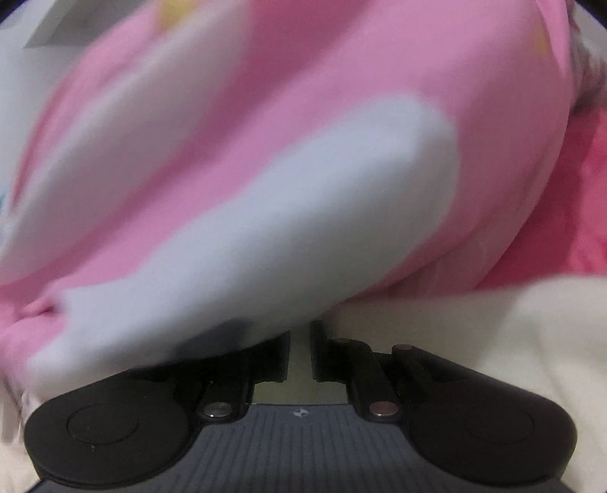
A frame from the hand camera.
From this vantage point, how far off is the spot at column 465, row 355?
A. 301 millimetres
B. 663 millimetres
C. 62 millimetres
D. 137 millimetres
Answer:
D
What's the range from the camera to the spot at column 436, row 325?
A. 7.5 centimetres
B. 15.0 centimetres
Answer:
B
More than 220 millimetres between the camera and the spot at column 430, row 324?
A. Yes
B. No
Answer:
B
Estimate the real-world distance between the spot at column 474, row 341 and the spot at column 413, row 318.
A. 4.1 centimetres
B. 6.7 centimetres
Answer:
A
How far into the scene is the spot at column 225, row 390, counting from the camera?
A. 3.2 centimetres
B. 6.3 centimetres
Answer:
B
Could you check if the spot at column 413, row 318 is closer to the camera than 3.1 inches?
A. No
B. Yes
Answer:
A
